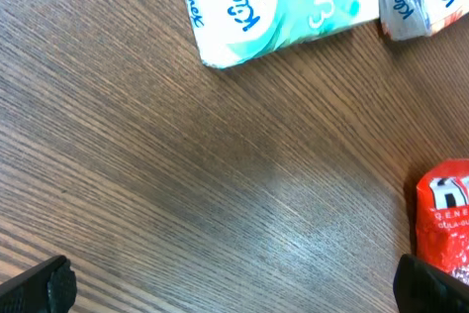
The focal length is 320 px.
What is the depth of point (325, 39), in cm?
15.5
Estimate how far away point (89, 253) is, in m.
0.140
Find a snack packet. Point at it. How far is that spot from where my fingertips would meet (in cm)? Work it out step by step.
Where the fingertips would meet: pixel (232, 272), depth ≈ 9.5 cm
Snack packet: pixel (255, 16), depth ≈ 10.9 cm
Forward = object depth - fingertip depth = 10.9 - 9.5 = 1.4 cm
Right of the fingertips ≈ 0.8 cm
Down from the fingertips ≈ -8.2 cm
Total distance = √(forward² + right² + down²) = √(1.4² + 0.8² + (-8.2)²) = 8.4 cm
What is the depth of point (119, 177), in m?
0.137
